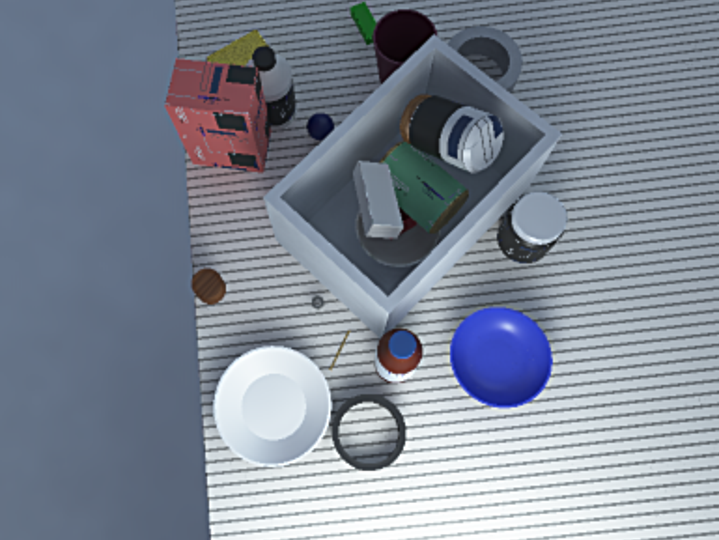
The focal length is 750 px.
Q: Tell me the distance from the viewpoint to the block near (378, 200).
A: It's roughly 90.1 centimeters from the lens.
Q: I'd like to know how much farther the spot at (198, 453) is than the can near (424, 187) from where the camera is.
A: Roughly 75.9 centimeters farther from the camera.
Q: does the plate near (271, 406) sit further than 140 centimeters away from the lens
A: nope
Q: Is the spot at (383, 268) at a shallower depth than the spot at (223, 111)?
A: nope
